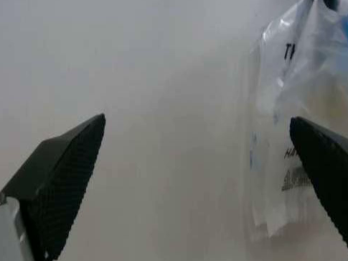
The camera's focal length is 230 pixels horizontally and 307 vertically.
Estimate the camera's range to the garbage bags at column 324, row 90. Approximately 475 mm.
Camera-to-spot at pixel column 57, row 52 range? Approximately 484 mm.
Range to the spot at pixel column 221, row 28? Approximately 474 mm.
